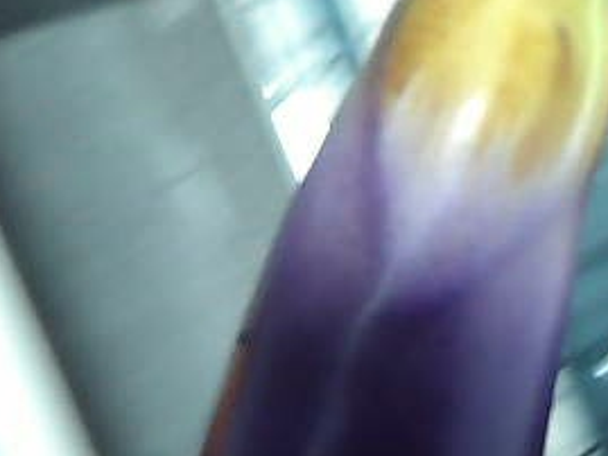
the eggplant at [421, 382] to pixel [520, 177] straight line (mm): 21
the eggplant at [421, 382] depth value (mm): 88
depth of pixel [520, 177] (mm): 92
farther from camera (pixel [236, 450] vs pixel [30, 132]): pixel [30, 132]
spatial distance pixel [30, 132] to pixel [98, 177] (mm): 23
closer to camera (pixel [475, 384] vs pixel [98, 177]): pixel [475, 384]
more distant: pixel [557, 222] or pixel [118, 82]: pixel [118, 82]
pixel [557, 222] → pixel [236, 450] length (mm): 36
